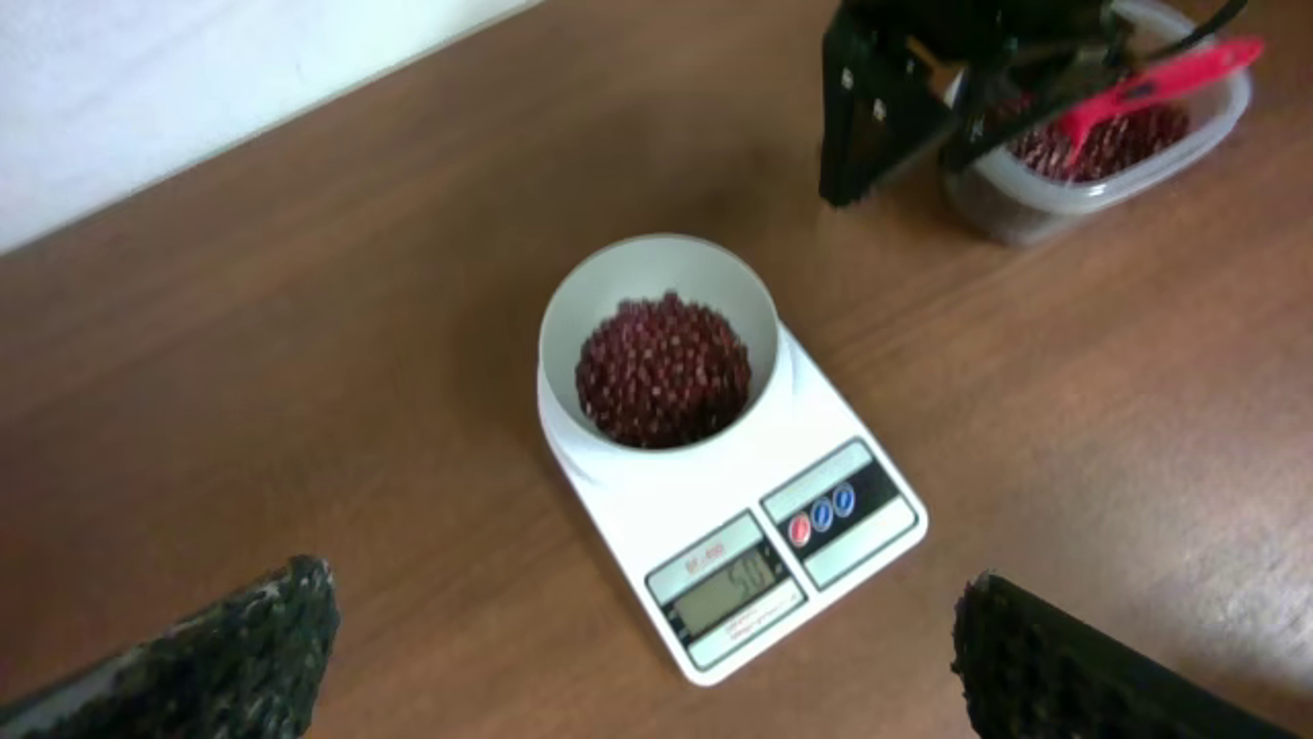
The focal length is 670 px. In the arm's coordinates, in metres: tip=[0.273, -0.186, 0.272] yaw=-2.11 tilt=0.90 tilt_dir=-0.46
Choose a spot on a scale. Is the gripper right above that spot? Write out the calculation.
Scale: pixel (753, 520)
Spot straight below the gripper: (706, 663)
Error right in the picture: about 0.027 m
Error up in the picture: about 0.070 m
Picture right, in the arm's axes = (cos(yaw), sin(yaw)) = (cos(-2.11), sin(-2.11)) = (-0.513, -0.858)
Picture up, in the arm's axes = (-sin(yaw), cos(yaw)) = (0.858, -0.513)
Move = error right * picture right + error up * picture up = 0.027 * (-0.513, -0.858) + 0.070 * (0.858, -0.513) = (0.046, -0.059) m
Goal = tip + move = (0.273, -0.186) + (0.046, -0.059) = (0.319, -0.245) m
Distance to move = sqrt(0.046^2 + (-0.059)^2) = 0.075 m
Lined up (within 0.02 m)? 0.075 >= 0.02, so no
